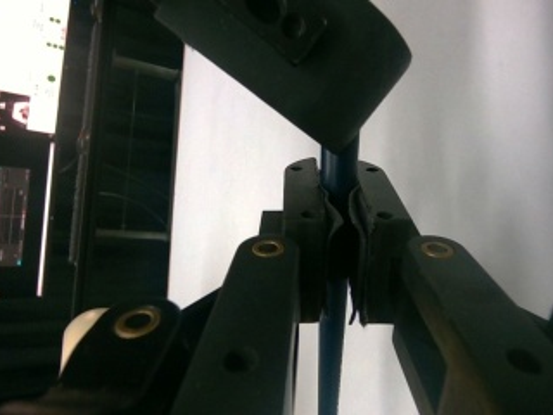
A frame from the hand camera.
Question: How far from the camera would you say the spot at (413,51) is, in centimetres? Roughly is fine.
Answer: Around 13 centimetres

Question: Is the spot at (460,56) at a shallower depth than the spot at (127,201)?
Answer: Yep

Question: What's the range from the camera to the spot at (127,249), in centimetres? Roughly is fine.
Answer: Around 161 centimetres

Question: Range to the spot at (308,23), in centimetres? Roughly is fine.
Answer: Around 6 centimetres

